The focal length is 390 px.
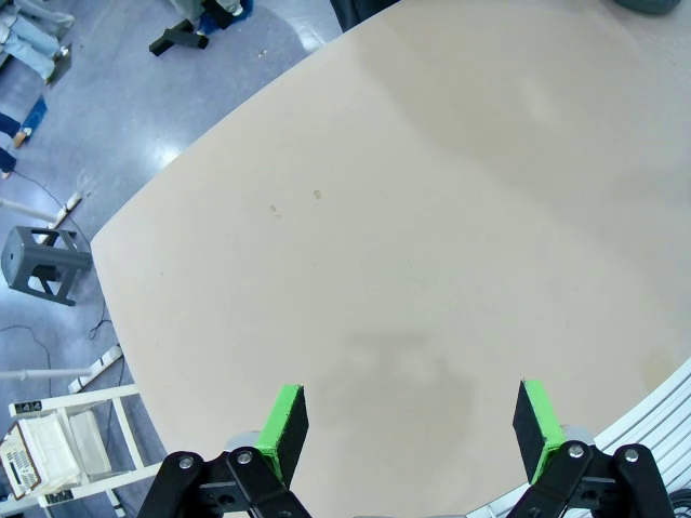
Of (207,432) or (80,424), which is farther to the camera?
(80,424)

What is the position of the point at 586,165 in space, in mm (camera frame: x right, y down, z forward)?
(268, -104, 369)

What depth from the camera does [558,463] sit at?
3.01 inches

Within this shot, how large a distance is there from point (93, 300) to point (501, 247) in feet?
6.45

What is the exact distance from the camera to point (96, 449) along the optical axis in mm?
1476

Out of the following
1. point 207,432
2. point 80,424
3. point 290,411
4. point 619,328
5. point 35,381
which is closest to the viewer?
point 290,411

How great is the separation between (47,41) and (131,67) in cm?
113.3

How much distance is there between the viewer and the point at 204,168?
506 mm

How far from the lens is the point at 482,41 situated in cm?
42.1

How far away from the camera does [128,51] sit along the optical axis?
190.8 cm

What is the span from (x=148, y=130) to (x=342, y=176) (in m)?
1.71

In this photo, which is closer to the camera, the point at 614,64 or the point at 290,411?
the point at 290,411

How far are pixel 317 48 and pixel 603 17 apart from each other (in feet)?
4.51

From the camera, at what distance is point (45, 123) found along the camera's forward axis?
2.09 metres

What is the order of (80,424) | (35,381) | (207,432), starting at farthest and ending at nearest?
1. (35,381)
2. (80,424)
3. (207,432)

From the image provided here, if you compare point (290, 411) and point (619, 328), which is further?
point (619, 328)

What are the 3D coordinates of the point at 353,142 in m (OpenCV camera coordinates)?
(0.009, -0.138, 0.449)

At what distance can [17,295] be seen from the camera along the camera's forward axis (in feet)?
6.36

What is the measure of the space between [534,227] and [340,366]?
0.26 meters

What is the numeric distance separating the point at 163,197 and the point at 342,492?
46.0cm

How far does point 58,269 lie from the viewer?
171.2 centimetres

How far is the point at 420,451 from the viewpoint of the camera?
1.239 feet

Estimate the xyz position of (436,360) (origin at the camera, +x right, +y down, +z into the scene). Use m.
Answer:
(0.094, 0.105, 0.388)
